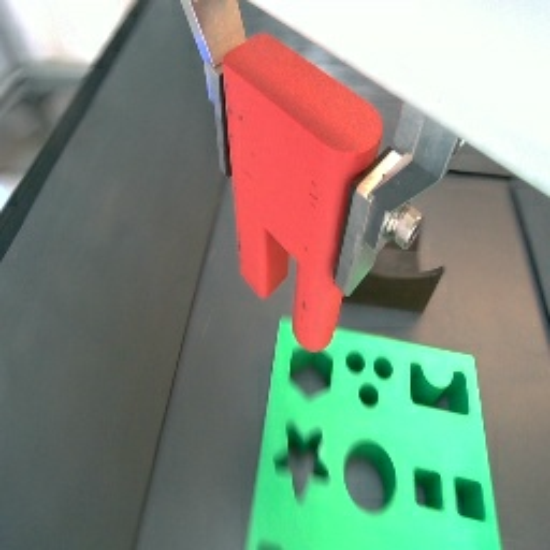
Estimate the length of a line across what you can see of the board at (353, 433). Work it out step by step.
Physical span ≈ 23.3 cm
Opposite edges: (263, 433), (484, 433)
Span in pixels = 484 - 263 = 221 px
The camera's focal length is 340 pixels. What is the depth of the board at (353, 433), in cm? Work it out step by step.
Depth = focal length · physical span / span in pixels = 340 · 23.3 / 221 = 35.8 cm
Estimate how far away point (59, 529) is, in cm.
31.0
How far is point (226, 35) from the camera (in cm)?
13.6
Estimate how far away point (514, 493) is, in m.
0.37
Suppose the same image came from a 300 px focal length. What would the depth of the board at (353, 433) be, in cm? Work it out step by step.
Depth = focal length · physical span / span in pixels = 300 · 23.3 / 221 = 31.6 cm
